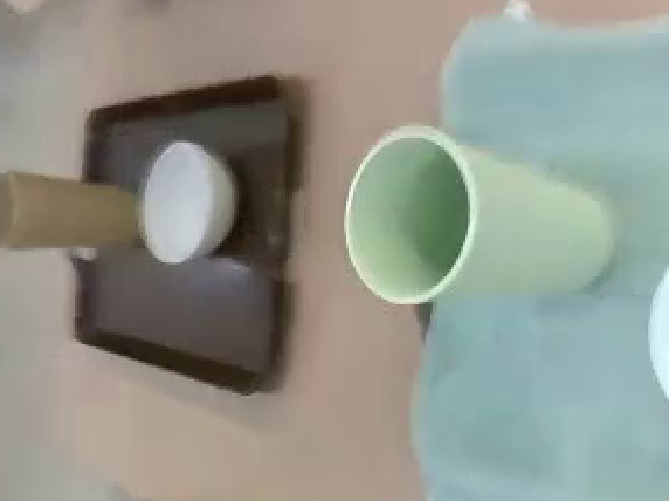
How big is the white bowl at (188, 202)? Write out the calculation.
True size ≈ 10.6 cm
Opposite edges: (189, 143), (189, 258)
Size in the image = 258 − 143 = 115 px
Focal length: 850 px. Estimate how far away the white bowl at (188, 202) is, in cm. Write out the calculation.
Distance = focal length × true size ÷ size in the image = 850 × 10.6 ÷ 115 = 78.3 cm
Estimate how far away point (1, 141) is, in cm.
349.5
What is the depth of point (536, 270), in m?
0.44
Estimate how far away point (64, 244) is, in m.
0.88
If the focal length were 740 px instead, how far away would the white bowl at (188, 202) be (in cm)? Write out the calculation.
Distance = focal length × true size ÷ size in the image = 740 × 10.6 ÷ 115 = 68.2 cm
